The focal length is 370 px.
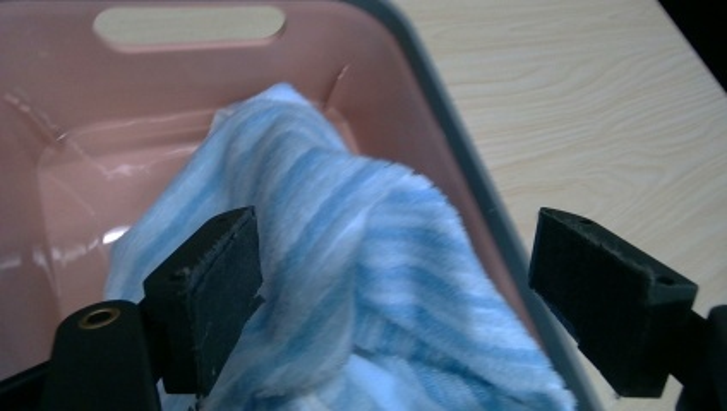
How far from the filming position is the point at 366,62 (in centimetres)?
22.0

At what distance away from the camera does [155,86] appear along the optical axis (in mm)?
197

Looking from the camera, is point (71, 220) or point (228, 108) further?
point (228, 108)

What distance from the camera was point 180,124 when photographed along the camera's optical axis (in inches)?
8.63

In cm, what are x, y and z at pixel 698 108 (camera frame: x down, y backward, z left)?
(-11.6, -44.2, -40.1)

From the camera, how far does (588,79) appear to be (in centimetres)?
38.6

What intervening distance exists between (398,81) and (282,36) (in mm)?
68

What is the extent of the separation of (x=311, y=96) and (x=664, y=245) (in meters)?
0.332

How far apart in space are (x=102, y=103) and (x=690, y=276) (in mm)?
459

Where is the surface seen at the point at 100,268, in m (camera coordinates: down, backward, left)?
(0.031, -0.185, 0.132)

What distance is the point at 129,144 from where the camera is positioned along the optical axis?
209mm

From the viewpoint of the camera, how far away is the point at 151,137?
0.213 m

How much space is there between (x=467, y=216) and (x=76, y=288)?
0.191 meters

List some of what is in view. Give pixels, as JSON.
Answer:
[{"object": "towel", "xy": [360, 257]}]

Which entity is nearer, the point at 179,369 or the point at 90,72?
the point at 179,369

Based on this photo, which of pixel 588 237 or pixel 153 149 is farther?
pixel 153 149

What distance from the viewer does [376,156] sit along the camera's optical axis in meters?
0.243

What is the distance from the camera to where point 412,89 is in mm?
193
